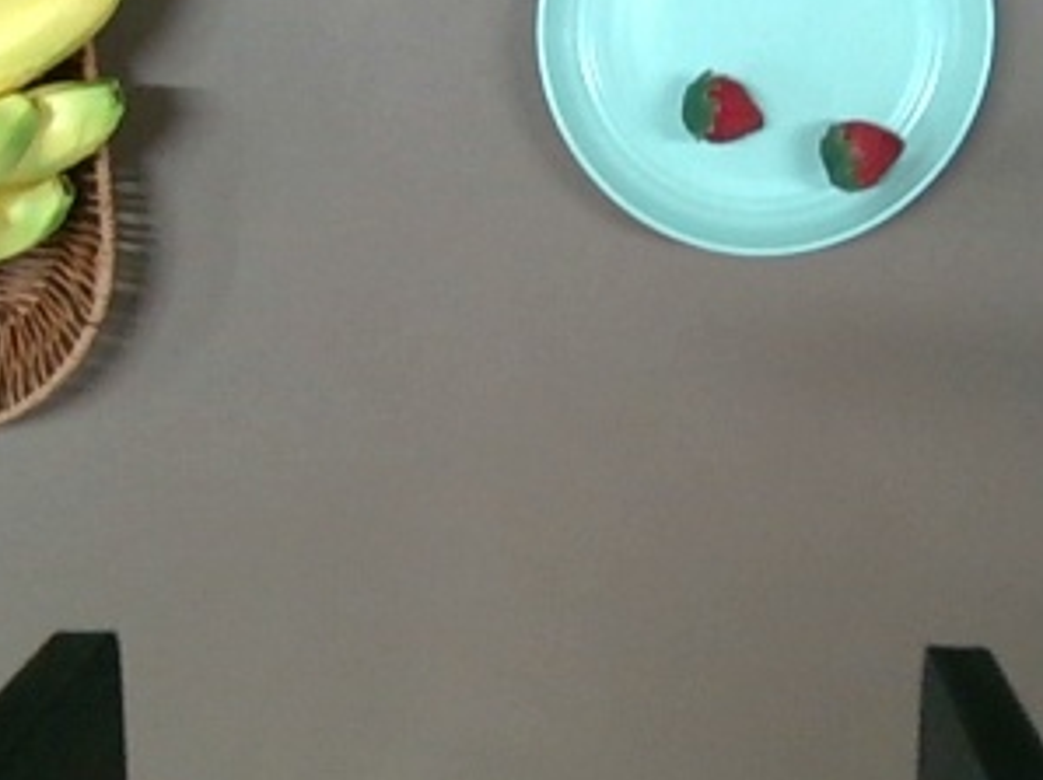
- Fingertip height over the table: 47.5 cm
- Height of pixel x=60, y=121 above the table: 6.3 cm
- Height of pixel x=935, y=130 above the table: 1.8 cm
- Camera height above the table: 62.4 cm
